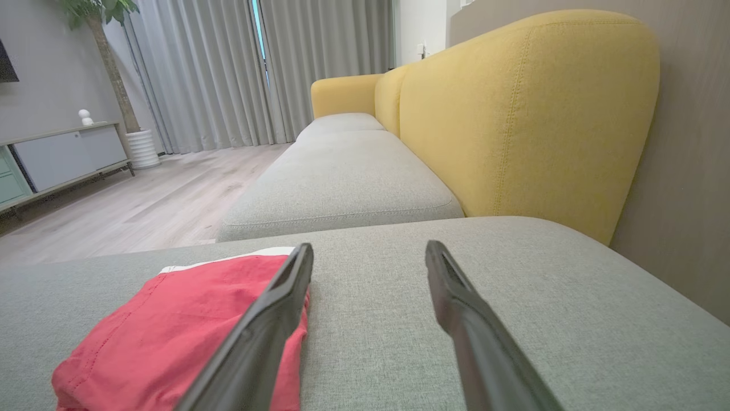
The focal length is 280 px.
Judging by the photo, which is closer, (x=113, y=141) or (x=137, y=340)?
(x=137, y=340)

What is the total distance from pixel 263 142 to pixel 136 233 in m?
2.349

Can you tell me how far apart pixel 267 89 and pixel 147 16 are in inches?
54.98

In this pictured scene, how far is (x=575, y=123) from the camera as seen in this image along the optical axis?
1.599 ft

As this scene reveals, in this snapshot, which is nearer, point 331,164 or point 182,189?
point 331,164

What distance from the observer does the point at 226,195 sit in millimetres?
1821

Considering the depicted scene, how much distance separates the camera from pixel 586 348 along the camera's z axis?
227 mm

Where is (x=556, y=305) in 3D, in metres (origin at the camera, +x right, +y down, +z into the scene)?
(0.187, 0.075, 0.273)

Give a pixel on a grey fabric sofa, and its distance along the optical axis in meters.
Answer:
(342, 188), 0.663 meters

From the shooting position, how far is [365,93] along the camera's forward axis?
252.1cm

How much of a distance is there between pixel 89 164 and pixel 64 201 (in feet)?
1.074

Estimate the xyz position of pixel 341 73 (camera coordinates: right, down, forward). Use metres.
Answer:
(-0.273, -1.781, 3.213)

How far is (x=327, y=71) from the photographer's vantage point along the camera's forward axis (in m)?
3.202

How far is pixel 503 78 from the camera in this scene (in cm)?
50.0

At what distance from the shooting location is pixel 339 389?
0.208m

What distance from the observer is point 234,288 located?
0.813 ft

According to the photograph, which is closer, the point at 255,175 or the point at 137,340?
the point at 137,340

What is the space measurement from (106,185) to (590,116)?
318.5 cm
